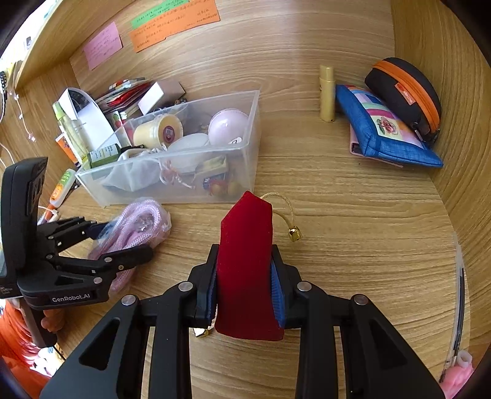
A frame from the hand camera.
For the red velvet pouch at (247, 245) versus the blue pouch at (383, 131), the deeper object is the blue pouch.
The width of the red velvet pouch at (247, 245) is 31 mm.
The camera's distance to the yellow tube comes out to 249 mm.
